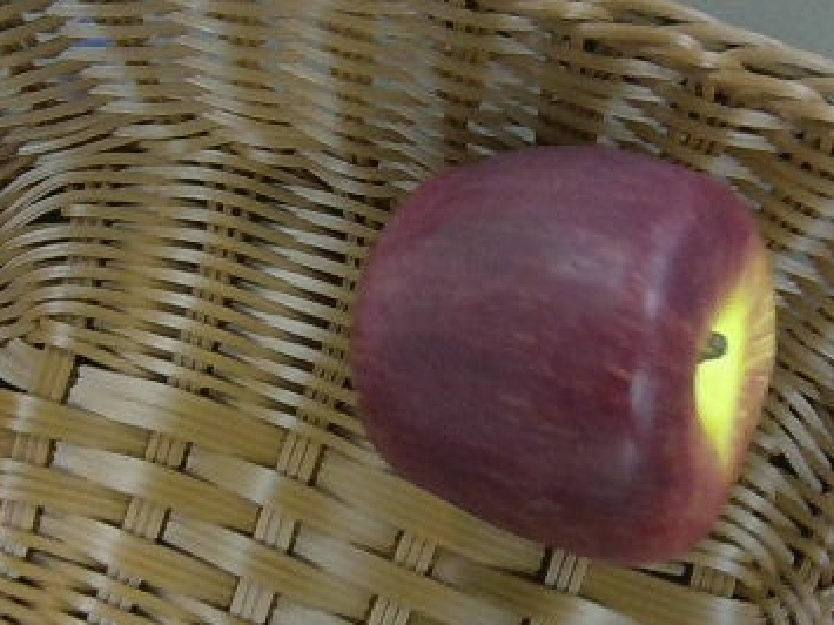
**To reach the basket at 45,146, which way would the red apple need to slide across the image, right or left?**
Left.

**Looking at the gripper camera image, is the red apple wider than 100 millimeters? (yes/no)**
No.

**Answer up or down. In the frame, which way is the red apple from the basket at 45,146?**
Down.

